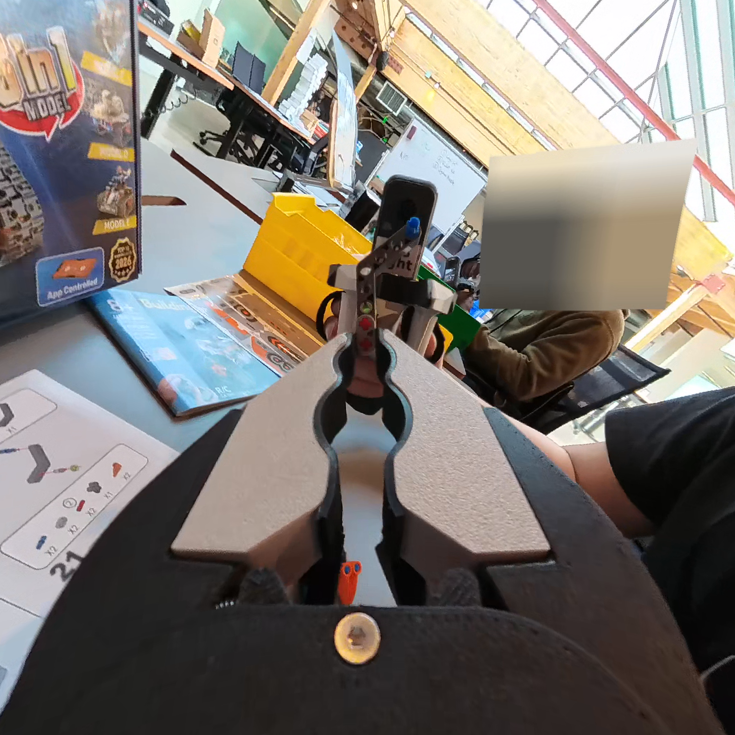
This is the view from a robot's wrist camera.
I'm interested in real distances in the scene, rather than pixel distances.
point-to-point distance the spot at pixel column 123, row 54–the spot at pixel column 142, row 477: 248 millimeters
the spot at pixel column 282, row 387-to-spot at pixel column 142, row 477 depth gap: 102 millimeters
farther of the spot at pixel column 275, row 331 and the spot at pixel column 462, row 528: The spot at pixel column 275, row 331
